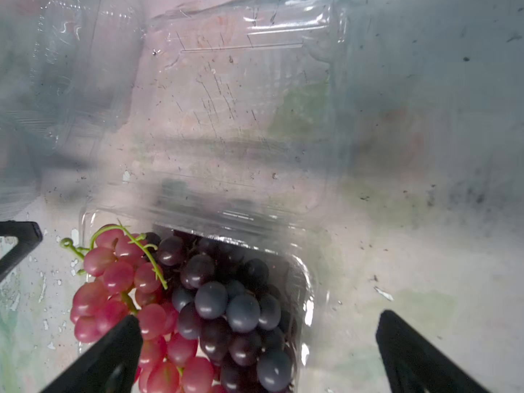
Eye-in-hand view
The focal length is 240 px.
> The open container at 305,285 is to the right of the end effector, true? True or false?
True.
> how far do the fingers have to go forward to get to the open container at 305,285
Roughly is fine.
6 cm.
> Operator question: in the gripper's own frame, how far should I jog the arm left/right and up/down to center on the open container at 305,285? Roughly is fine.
Right 4 cm / down 5 cm.
